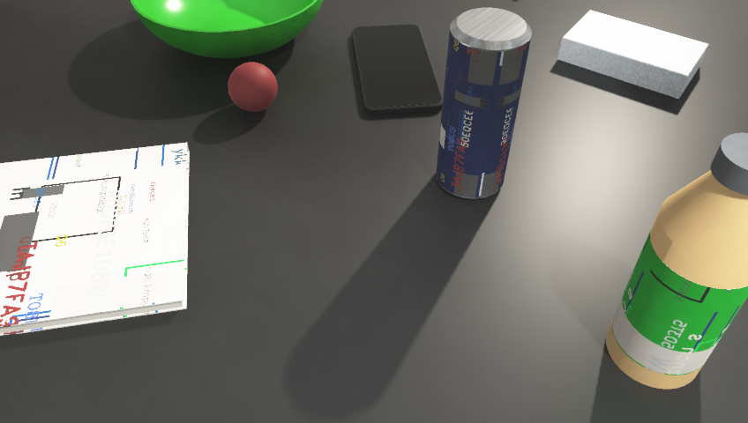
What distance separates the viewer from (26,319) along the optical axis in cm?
39.9

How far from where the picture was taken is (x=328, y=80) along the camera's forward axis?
61.2 centimetres

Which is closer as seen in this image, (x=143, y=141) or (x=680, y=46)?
(x=143, y=141)

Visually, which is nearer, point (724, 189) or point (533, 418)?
point (724, 189)

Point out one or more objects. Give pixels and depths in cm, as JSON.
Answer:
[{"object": "box", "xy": [632, 53], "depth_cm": 60.1}]

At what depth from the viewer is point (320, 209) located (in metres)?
0.48

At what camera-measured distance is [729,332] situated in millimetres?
405

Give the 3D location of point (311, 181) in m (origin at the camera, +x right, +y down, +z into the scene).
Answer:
(-0.049, -0.023, 0.507)

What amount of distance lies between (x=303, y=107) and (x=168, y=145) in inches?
4.92

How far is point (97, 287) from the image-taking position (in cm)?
41.7

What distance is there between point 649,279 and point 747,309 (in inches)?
5.09

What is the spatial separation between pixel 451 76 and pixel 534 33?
292 mm

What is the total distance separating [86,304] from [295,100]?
26.6 centimetres

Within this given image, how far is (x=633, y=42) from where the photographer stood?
2.020 ft

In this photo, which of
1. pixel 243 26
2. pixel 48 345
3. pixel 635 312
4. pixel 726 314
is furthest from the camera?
pixel 243 26

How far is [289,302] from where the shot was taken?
16.56 inches

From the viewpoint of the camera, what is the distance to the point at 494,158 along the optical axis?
46.3cm

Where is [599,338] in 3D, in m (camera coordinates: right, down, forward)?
(0.141, 0.079, 0.401)
